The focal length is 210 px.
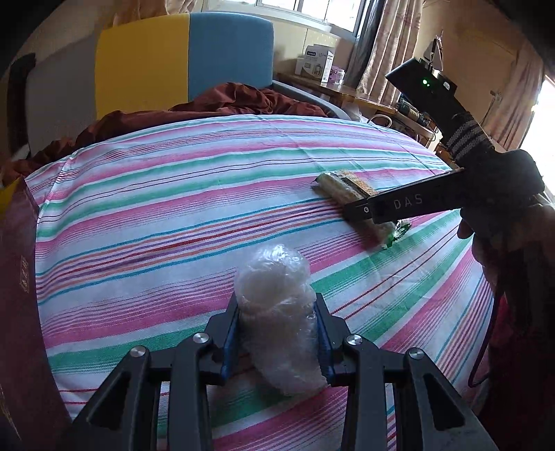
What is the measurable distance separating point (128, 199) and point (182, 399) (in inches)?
7.24

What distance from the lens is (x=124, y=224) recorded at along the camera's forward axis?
14.3 cm

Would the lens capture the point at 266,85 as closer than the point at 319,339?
No

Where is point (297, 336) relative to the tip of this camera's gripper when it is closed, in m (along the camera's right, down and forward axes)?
(0.010, 0.009, -0.040)

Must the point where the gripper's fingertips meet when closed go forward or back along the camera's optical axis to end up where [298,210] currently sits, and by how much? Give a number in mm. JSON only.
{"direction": "forward", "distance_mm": 60}

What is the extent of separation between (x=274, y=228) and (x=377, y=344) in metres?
0.116

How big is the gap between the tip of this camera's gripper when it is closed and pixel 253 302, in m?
0.040

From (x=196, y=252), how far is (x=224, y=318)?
0.066m

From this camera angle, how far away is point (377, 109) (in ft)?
2.752

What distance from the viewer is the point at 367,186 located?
213 mm

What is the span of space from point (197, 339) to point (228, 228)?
10.1cm

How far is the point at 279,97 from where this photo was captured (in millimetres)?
550

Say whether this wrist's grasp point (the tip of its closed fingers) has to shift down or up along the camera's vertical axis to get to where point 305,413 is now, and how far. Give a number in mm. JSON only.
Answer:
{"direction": "down", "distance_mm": 53}

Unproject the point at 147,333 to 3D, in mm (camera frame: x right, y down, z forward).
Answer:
(-73, 52, 97)

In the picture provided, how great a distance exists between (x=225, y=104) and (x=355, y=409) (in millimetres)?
563

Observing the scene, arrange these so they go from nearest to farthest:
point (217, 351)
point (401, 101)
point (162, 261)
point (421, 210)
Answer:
point (217, 351)
point (421, 210)
point (162, 261)
point (401, 101)

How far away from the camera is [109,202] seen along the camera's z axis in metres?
0.155

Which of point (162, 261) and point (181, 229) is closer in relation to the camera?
point (162, 261)

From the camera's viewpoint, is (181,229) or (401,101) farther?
(401,101)

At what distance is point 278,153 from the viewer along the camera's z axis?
25.8 cm

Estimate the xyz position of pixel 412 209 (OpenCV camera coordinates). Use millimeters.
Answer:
(81, -20, 107)

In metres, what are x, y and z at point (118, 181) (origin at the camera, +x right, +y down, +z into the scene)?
(-0.170, -0.065, 0.176)

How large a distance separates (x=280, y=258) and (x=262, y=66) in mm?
956

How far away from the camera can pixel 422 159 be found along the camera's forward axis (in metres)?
0.413

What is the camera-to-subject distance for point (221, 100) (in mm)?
415

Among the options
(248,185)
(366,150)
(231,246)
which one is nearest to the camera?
(231,246)

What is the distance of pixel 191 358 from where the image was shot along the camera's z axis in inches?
2.48
